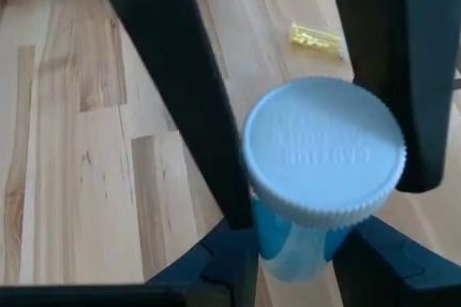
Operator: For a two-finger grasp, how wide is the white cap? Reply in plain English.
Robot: Roughly 2.5 cm.
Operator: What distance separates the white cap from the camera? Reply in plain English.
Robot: Around 5.5 cm.
